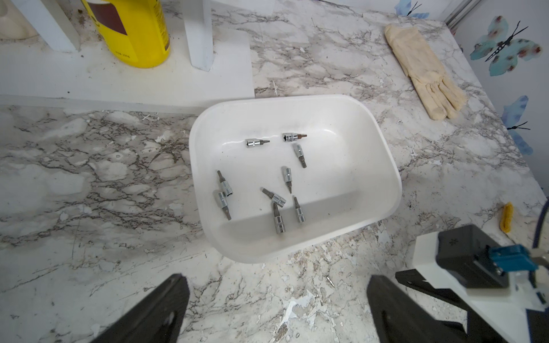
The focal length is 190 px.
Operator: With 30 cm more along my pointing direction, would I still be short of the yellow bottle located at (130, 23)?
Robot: no
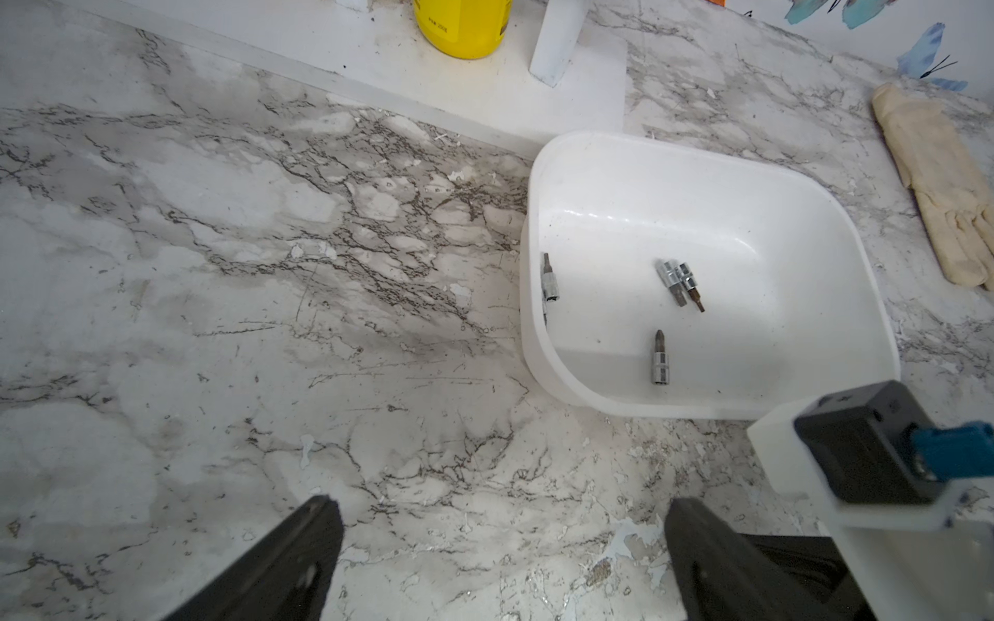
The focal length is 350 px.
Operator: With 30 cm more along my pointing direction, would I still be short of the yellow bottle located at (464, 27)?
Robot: no
